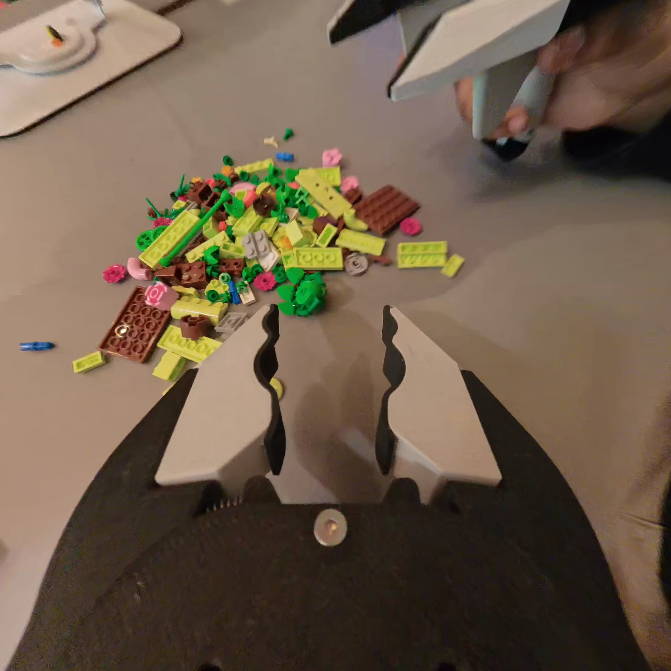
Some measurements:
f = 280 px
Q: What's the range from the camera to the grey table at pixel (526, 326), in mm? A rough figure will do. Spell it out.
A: One hundred eighty-one millimetres.
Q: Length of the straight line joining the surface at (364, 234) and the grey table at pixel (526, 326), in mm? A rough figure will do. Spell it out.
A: One hundred twenty-four millimetres.
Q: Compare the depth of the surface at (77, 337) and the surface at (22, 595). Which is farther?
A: The surface at (77, 337).
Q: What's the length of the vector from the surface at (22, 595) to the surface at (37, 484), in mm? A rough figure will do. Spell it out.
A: Forty-nine millimetres.
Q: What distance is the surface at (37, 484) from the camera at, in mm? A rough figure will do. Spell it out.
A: One hundred fifty-three millimetres.
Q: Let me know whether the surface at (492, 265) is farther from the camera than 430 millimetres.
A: No.
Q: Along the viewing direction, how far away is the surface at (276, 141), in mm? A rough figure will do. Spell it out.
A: Two hundred fifty millimetres.
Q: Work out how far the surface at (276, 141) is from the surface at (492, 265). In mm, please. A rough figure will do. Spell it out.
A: Two hundred ten millimetres.
